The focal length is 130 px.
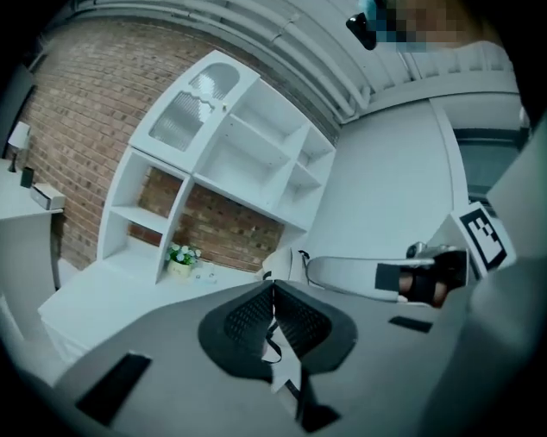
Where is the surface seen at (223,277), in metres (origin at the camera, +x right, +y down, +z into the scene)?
(-0.311, 0.368, 0.736)

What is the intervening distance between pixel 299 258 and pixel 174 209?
1.889 ft

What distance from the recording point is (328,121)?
3.971 feet

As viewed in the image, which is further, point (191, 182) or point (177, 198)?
point (191, 182)

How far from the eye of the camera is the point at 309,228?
0.794 m

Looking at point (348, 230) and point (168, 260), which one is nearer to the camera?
point (168, 260)

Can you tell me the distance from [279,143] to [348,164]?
27.64 inches

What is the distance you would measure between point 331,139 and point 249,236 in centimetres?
135.5

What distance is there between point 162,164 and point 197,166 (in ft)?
0.451

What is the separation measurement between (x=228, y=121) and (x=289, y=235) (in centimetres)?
78.8

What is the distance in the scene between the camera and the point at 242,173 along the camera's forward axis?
2.566 ft

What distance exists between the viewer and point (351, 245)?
0.835 meters

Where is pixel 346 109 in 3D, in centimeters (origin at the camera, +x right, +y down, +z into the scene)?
(69.4, -104.1, 93.0)

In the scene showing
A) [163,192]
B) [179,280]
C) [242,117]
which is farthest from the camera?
[242,117]

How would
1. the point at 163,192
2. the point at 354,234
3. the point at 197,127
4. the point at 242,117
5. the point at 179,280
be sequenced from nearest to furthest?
the point at 197,127 → the point at 179,280 → the point at 163,192 → the point at 242,117 → the point at 354,234

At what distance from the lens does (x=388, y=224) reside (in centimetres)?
66.7

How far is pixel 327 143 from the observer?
79.8 centimetres

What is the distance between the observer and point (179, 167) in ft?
1.349

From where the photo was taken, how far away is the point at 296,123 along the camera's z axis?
0.744 metres

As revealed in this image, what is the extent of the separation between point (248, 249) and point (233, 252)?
109 mm

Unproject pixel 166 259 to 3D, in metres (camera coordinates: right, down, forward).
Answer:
(-0.514, 0.201, 0.513)

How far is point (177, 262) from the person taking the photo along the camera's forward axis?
55.7cm

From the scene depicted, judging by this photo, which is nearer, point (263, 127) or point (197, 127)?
point (197, 127)
